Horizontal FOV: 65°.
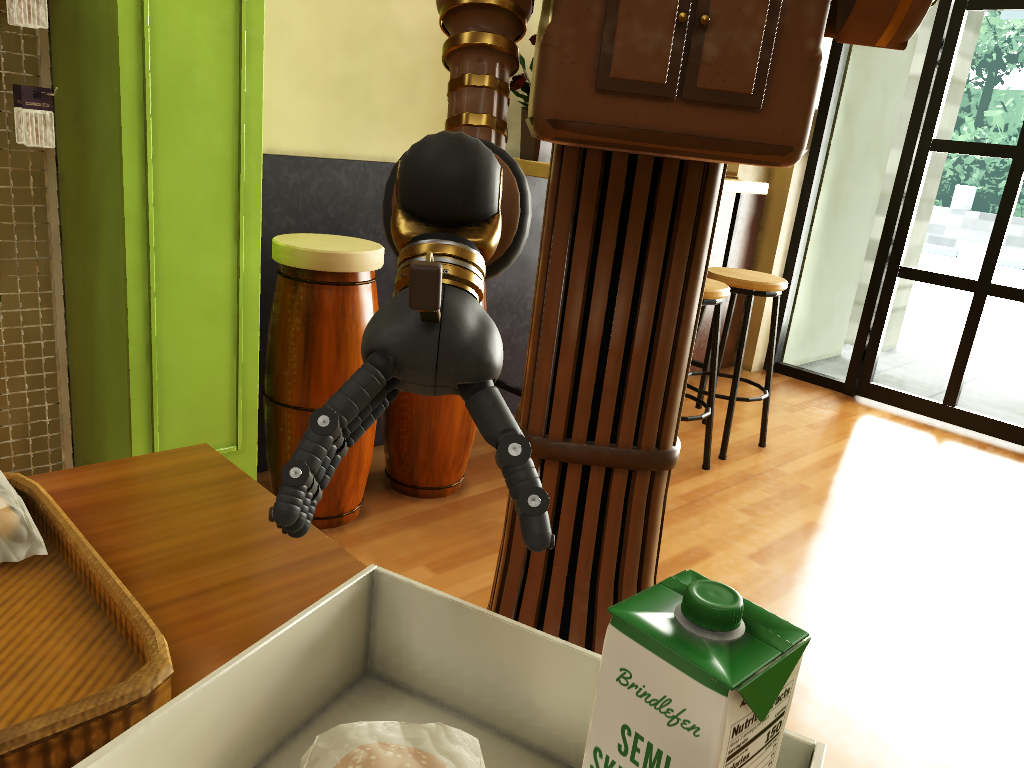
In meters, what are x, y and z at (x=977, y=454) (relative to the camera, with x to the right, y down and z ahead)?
(2.154, 0.326, 3.717)

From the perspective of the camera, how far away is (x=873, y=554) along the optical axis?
2624mm

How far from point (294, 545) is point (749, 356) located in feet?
13.747

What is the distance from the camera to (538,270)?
3.978 ft

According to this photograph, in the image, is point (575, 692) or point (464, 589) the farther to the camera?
point (464, 589)

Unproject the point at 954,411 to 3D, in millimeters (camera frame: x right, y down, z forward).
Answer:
(2242, 139, 4071)

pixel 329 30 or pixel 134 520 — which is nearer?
pixel 134 520

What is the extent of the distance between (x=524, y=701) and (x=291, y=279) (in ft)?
5.782

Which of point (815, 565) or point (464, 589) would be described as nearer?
point (464, 589)

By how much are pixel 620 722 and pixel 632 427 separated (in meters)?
0.858

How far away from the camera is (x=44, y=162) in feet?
5.955

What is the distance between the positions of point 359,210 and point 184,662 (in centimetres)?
219.1

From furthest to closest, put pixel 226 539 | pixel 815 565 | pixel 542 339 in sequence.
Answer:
pixel 815 565
pixel 542 339
pixel 226 539

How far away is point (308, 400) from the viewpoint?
2207mm

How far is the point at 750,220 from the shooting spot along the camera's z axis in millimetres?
4423

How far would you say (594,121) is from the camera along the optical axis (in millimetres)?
921

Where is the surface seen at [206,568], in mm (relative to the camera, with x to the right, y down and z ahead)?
(-293, 177, 772)

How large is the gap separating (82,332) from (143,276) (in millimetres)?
376

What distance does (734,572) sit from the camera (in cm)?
240.8

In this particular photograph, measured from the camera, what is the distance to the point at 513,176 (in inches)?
25.34

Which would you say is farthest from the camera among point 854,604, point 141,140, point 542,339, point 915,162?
point 915,162

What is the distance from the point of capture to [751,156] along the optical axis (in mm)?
935

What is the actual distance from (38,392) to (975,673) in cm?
255.9
